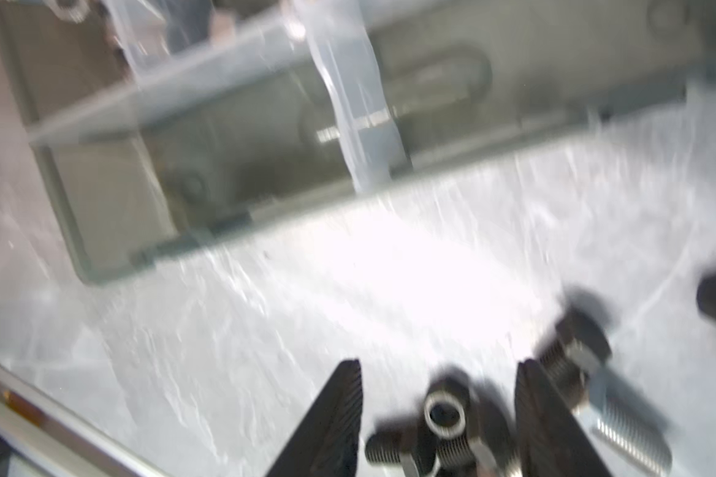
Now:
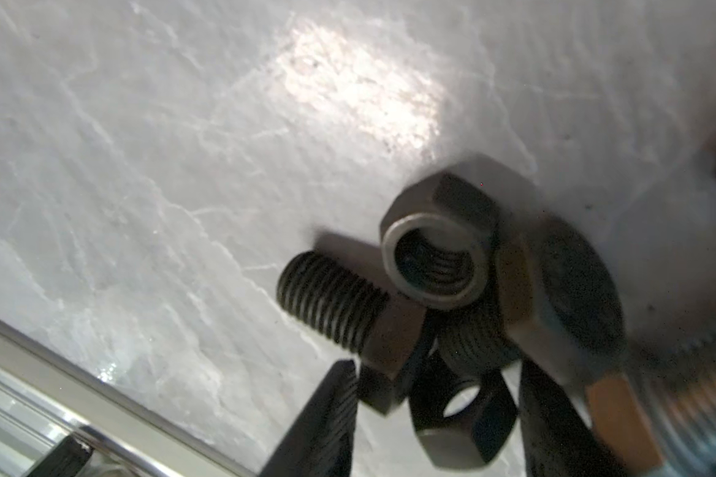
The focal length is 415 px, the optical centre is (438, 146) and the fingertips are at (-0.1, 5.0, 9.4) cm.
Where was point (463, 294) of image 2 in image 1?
[456, 430]
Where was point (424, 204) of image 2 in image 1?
[441, 391]
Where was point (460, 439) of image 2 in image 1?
out of view
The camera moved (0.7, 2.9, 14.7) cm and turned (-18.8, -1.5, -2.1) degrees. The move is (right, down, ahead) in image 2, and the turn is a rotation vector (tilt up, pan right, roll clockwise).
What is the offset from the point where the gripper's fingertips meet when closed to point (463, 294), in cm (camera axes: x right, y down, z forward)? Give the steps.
Same point in image 1: (456, 430)
Lens distortion: small, but non-square pixels can throw off triangulation
Depth by eye ≈ 7.6 cm
Right of the camera ≈ 0.5 cm
Down from the camera ≈ 2.5 cm
Offset = (right, down, depth) - fingertips = (0.5, 2.5, 7.6) - (-0.1, 5.0, 9.4) = (0.6, -2.5, -1.8) cm
Is that point where the fingertips would close? no
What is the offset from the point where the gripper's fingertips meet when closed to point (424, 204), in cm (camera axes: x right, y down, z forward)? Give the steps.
Same point in image 1: (441, 391)
Lens distortion: small, but non-square pixels can throw off triangulation
Depth by eye ≈ 7.5 cm
Right of the camera = (x - centre x) × depth / focal length = (424 - 438) × 7.5 / 415 = -0.3 cm
Down from the camera = (y - centre y) × depth / focal length = (204 - 146) × 7.5 / 415 = 1.0 cm
Offset = (right, down, depth) - fingertips = (-0.3, 1.0, 7.5) - (-0.1, 5.0, 9.4) = (-0.2, -4.0, -1.9) cm
Is that point where the fingertips would close? no
